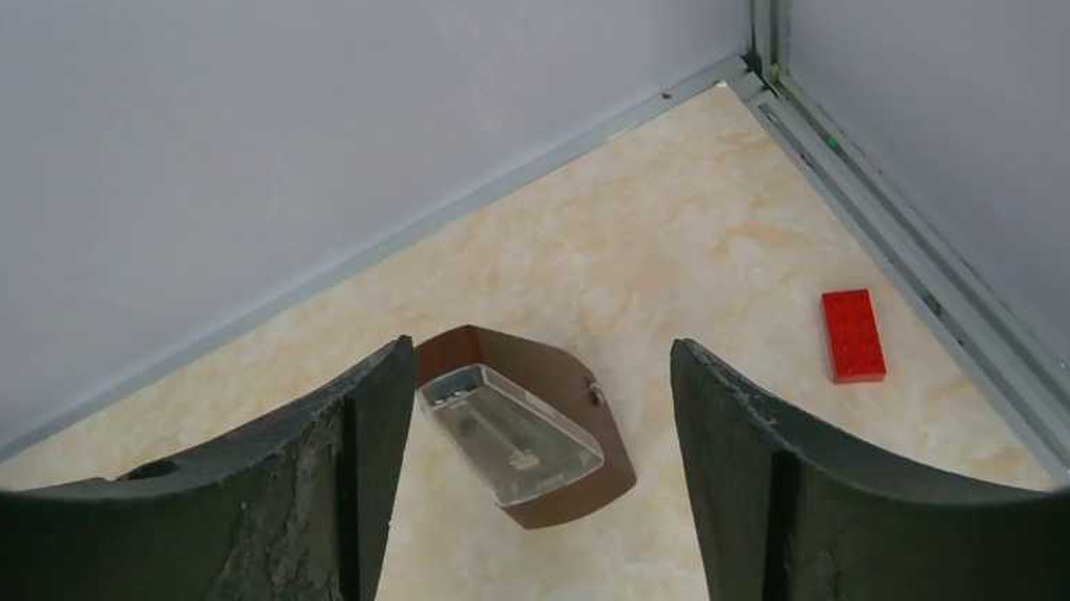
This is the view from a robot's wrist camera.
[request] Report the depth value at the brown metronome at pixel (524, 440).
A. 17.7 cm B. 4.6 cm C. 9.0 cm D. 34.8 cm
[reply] D
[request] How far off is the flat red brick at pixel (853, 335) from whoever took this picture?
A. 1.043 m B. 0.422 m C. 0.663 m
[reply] B
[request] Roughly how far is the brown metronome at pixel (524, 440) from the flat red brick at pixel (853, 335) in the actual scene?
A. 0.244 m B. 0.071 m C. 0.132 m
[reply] A
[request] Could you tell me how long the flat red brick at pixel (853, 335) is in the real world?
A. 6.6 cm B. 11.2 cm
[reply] A
